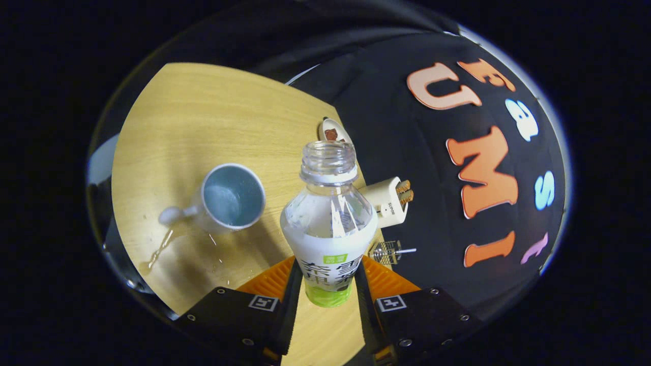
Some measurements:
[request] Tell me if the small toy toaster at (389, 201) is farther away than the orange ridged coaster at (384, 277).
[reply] yes
